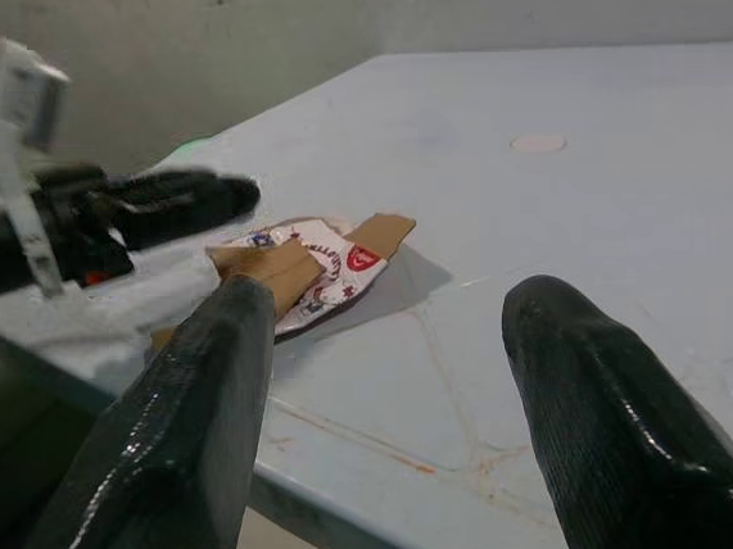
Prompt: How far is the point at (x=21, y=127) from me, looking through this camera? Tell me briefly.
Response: Roughly 23 centimetres from the viewpoint.

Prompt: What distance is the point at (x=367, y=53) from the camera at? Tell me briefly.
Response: Somewhere near 91 centimetres.

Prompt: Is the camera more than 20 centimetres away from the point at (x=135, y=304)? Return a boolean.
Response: true

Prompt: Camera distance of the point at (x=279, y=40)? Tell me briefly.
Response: Around 97 centimetres.

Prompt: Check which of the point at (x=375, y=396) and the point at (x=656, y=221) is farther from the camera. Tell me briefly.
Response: the point at (x=656, y=221)

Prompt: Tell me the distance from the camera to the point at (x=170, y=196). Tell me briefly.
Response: 28 centimetres or so.

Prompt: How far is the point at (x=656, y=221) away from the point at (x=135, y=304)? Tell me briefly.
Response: Approximately 35 centimetres.

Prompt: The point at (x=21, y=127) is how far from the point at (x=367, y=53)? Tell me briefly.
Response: ~78 centimetres

